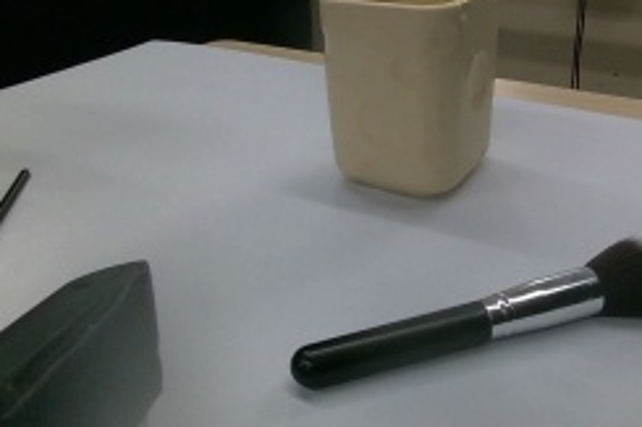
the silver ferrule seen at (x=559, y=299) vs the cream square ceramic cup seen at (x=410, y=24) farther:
the cream square ceramic cup
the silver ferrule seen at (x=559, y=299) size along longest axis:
4.8 cm
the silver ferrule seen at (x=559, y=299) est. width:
2.0 cm
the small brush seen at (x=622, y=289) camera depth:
23.5 cm
